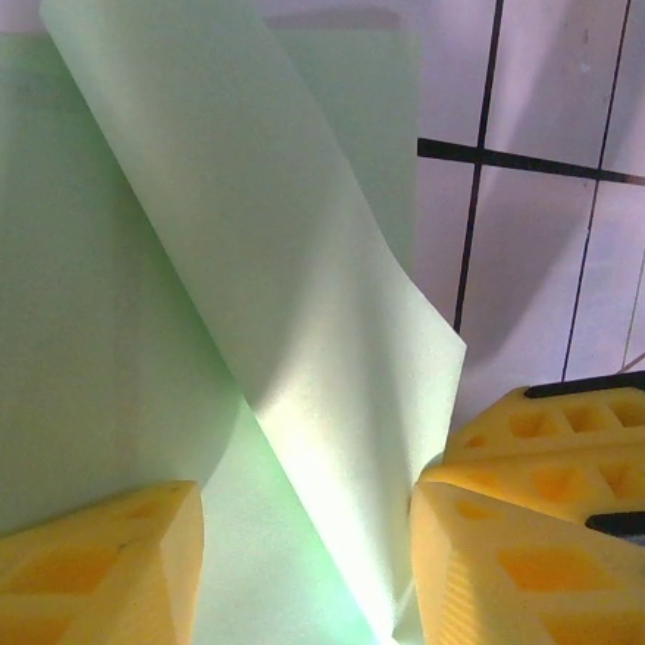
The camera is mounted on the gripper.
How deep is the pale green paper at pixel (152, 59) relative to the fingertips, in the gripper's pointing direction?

0.7 cm

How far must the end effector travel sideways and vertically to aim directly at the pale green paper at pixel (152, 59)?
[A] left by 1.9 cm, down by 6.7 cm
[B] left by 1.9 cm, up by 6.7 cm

B

